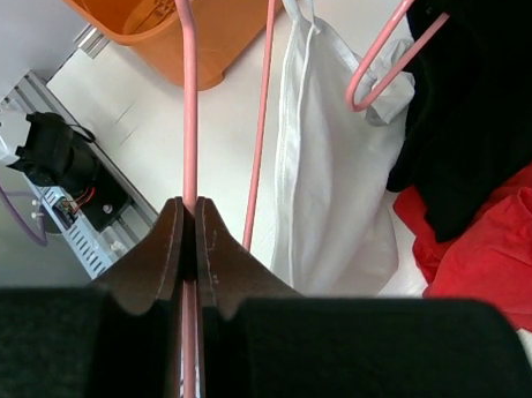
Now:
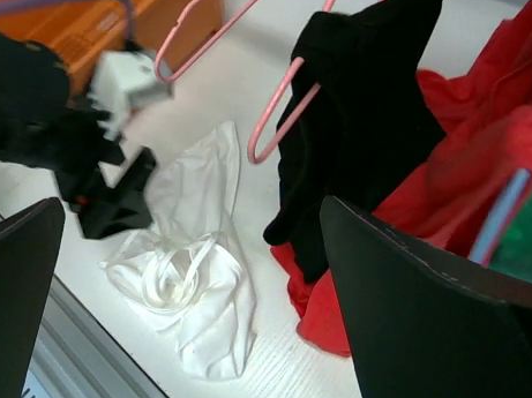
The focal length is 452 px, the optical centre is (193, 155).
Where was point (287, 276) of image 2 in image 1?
[413, 236]
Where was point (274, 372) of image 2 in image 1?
hidden
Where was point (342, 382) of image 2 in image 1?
hidden
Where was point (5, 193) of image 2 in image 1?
[118, 143]
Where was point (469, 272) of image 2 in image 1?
on the gripper
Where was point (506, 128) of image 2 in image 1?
out of view
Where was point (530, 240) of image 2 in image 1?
out of view
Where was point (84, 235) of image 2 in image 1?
hidden
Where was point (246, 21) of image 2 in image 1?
out of view
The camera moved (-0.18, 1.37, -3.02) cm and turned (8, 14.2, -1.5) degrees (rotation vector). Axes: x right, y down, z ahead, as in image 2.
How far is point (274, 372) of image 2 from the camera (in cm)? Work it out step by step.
Same point in image 1: hidden, so can't triangulate
Depth by eye ≈ 47.3 cm
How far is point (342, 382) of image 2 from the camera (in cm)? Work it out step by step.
Same point in image 1: hidden, so can't triangulate
Depth by eye ≈ 45.3 cm
